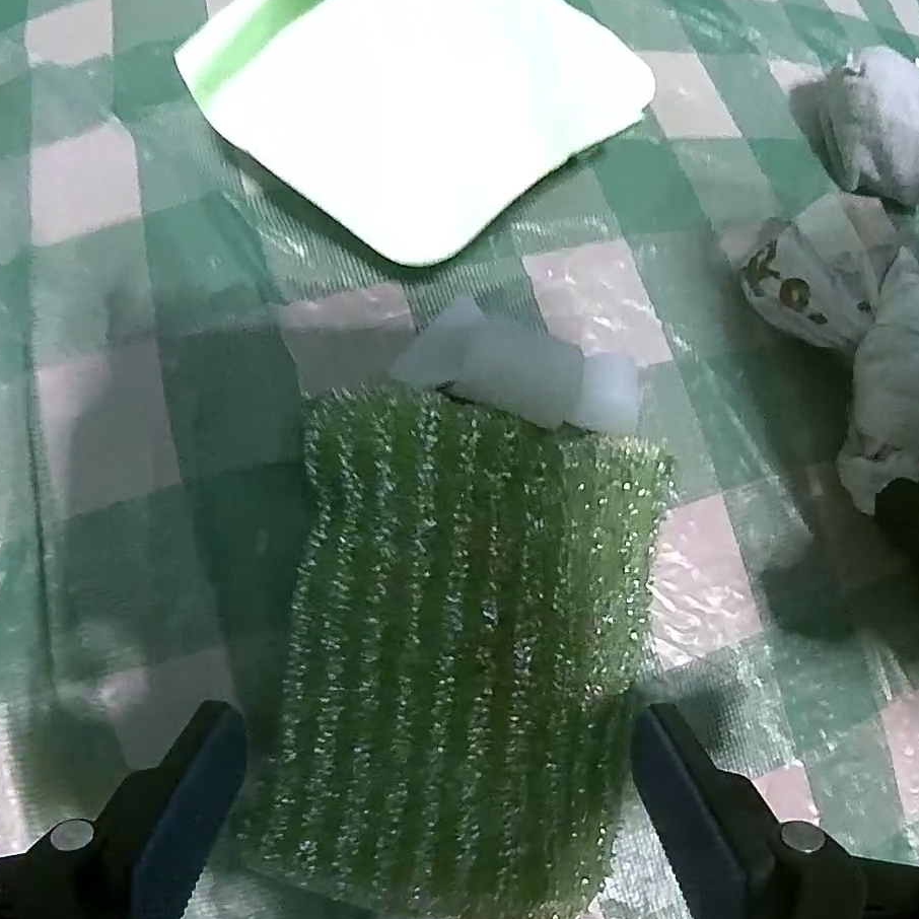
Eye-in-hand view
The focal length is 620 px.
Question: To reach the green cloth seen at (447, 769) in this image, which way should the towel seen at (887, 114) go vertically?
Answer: down

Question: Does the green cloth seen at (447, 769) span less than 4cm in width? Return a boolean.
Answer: false

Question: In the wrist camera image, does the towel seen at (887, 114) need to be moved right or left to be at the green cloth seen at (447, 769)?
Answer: left

